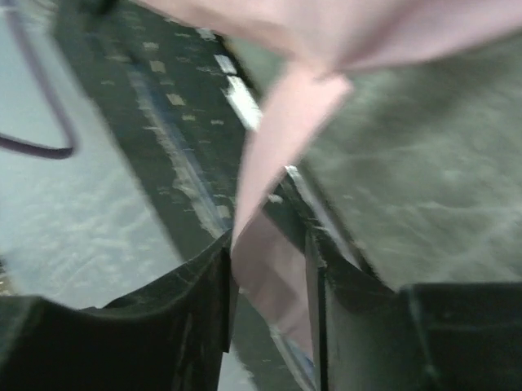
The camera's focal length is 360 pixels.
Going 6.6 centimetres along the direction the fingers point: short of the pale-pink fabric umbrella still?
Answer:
No.
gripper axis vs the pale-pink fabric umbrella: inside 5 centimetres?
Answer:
No.
